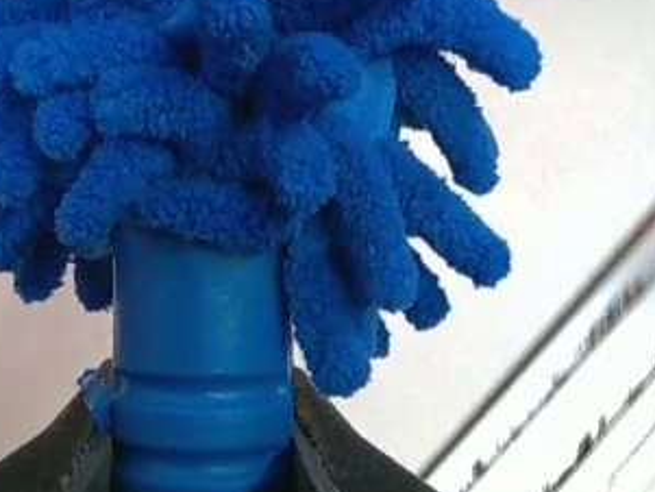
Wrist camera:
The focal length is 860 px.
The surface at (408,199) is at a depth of 11.4 cm.
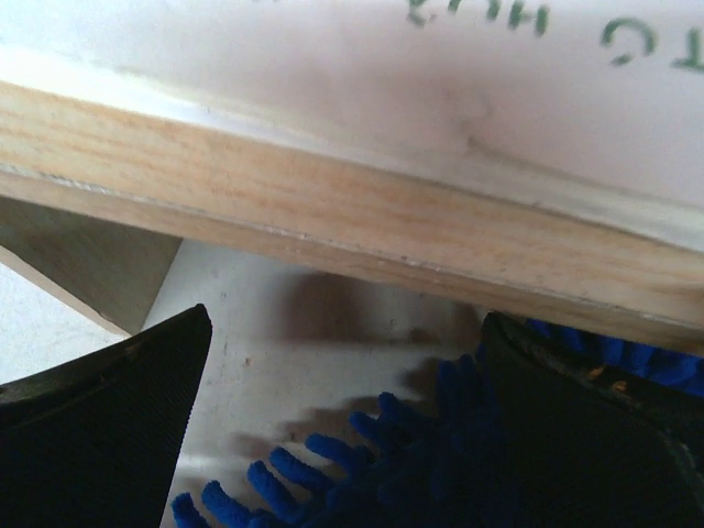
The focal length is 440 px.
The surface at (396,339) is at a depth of 19.0 cm.
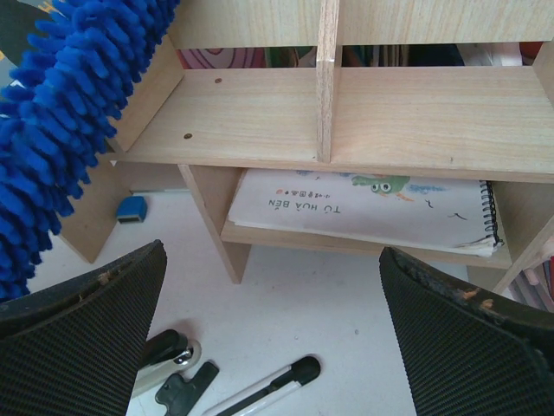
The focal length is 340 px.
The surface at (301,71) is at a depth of 37.1 cm.
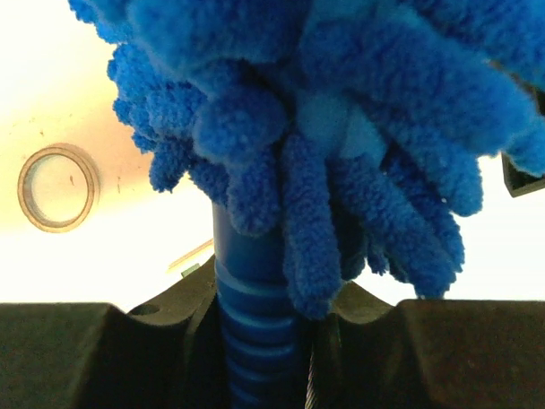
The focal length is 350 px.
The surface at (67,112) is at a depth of 38.0 cm.
